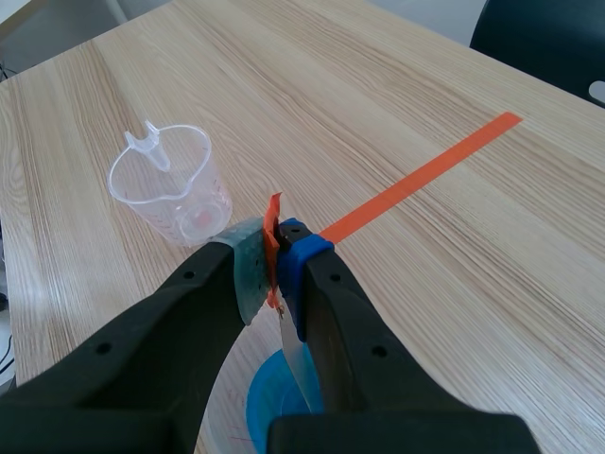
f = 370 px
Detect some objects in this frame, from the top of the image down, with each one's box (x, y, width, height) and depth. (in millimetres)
- black chair: [471, 0, 134, 107], 462 mm
- orange tape strip: [320, 113, 202, 131], 347 mm
- clear plastic measuring cup: [108, 121, 125, 125], 383 mm

